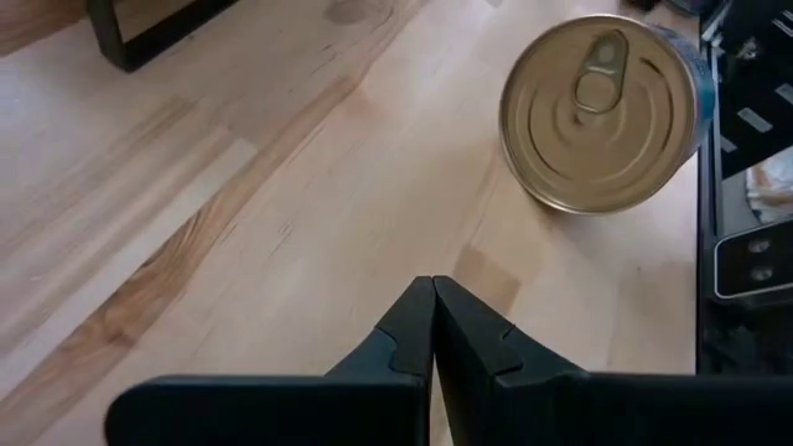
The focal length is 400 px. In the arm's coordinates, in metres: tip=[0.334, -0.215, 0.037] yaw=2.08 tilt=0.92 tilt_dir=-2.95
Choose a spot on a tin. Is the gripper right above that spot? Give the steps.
Tin: pixel (610, 94)
Spot straight below the gripper: (379, 334)
Offset right in the picture ≈ 0.076 m
Offset up in the picture ≈ 0.091 m
Picture right, in the arm's axes = (cos(yaw), sin(yaw)) = (cos(2.08), sin(2.08)) = (-0.487, 0.873)
Picture up, in the arm's axes = (-sin(yaw), cos(yaw)) = (-0.873, -0.487)
Move = offset right · picture right + offset up · picture up = 0.076 · (-0.487, 0.873) + 0.091 · (-0.873, -0.487) = (-0.116, 0.022) m
Target = tip + move = (0.334, -0.215) + (-0.116, 0.022) = (0.218, -0.193) m
Length of the move = √((-0.116)² + 0.022²) = 0.118 m
Lined up (within 0.02 m)? 0.118 ≥ 0.02, so no
